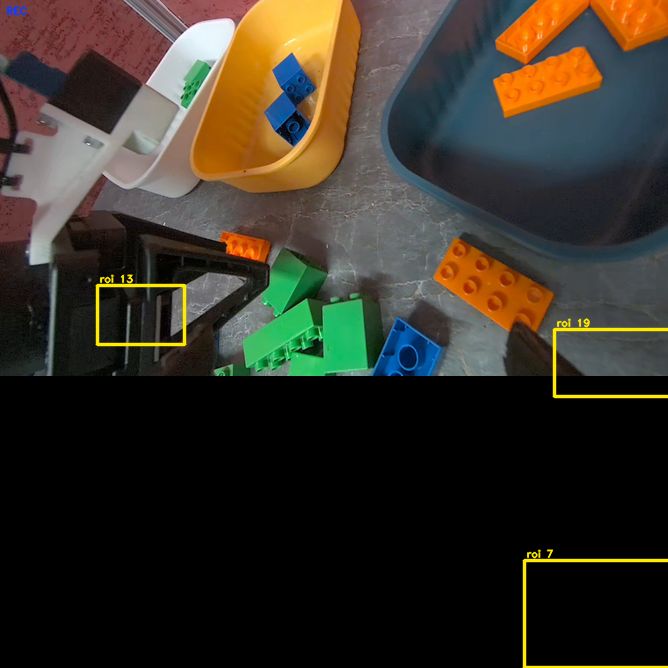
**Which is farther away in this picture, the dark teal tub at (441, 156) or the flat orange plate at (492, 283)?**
dark teal tub

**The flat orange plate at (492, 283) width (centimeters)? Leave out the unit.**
3.2

